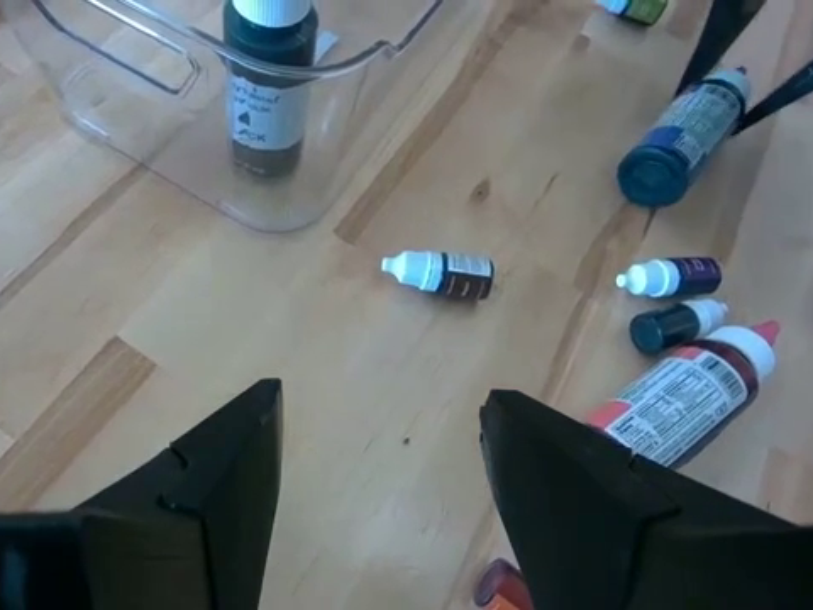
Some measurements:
Prompt: With 12 o'clock as straight ahead, which is closer to the direction of the small white-capped bottle near [659, 278] for a viewer at the camera looking where it looks: 3 o'clock or 9 o'clock?
Response: 3 o'clock.

Prompt: Suppose the small white-capped bottle near [659, 278] slid a tiny bit left within the picture. Would its on-screen distance from the black-labelled bottle near [447, 273] grow?
Response: No.

